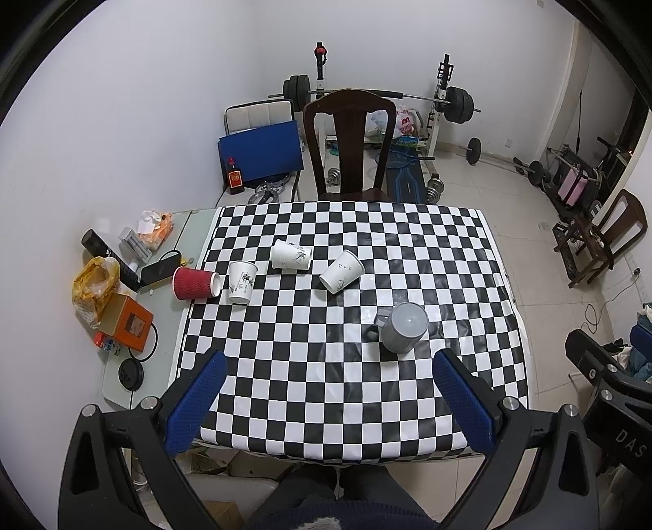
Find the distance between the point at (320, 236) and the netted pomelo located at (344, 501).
not in this picture

The dark wooden chair located at (350, 142) — depth?
989 millimetres

What's the 3D distance the point at (328, 297) to the point at (234, 233)?
335 millimetres

Guess how far the point at (134, 362) is from the lens.
456 millimetres

Checking: how far is the point at (497, 109) from the red ribbed cup located at (195, 283)?
2720 millimetres

